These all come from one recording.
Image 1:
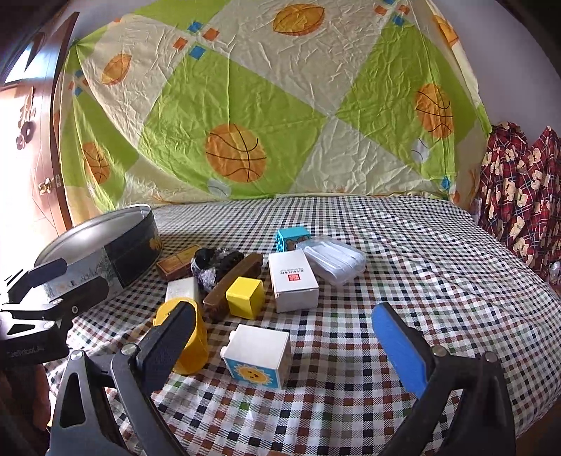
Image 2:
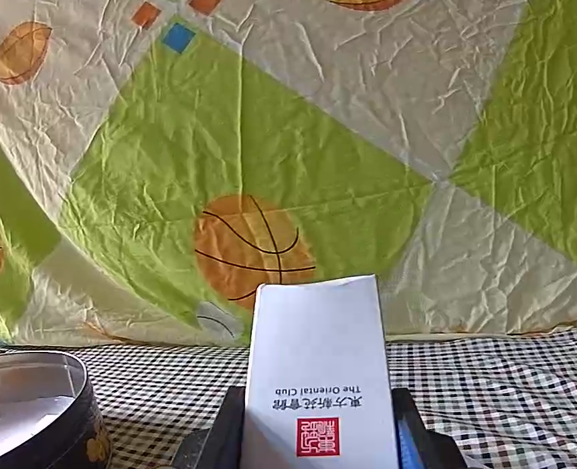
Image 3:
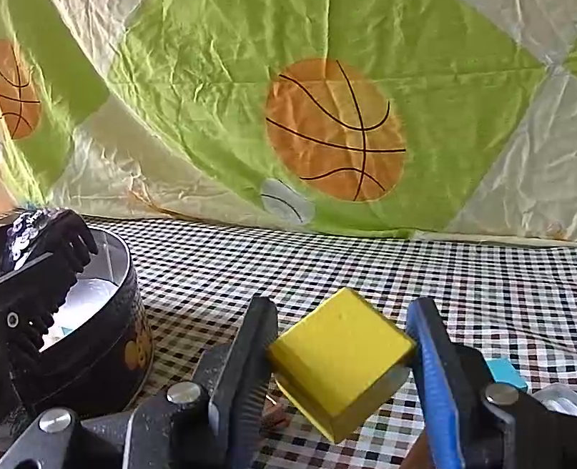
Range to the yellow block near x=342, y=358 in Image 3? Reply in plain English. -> The camera is 10.0 cm from the yellow block near x=342, y=358 in Image 3.
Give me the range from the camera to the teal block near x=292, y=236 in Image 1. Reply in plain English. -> Roughly 27.7 cm from the viewpoint.
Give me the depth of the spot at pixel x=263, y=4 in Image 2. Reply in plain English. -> That's 49.0 cm.
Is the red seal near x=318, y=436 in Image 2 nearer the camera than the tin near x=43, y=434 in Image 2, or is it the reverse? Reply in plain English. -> The red seal, I think.
